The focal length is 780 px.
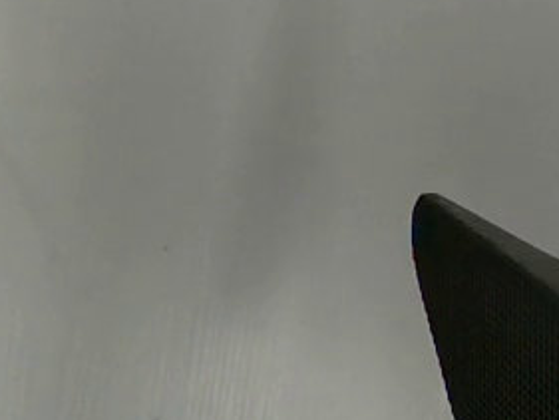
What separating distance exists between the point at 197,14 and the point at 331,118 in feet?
0.270

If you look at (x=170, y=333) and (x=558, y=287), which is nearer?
(x=558, y=287)

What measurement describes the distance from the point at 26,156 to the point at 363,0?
179 millimetres

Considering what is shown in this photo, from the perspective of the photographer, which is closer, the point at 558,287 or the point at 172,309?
the point at 558,287

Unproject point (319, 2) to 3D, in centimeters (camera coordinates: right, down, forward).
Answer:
(1.9, -9.9, 36.7)

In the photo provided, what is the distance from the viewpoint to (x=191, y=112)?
0.368 metres

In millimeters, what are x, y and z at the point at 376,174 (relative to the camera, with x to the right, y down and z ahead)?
(43, -17, 360)

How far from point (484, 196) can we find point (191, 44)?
0.151m

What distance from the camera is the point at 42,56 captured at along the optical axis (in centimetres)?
37.6

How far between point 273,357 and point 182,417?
1.95 inches

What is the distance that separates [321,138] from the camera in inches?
14.28

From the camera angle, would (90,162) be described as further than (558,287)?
Yes

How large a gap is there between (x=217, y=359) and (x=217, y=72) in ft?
0.435

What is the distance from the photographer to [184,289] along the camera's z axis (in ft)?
1.193

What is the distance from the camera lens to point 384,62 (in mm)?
362

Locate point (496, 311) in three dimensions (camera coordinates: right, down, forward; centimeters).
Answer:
(3.0, 1.4, 11.6)

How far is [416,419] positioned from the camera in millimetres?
353

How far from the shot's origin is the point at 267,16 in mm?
368

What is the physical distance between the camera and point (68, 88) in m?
0.374

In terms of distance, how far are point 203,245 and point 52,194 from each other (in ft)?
0.259

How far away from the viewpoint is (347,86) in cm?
36.3
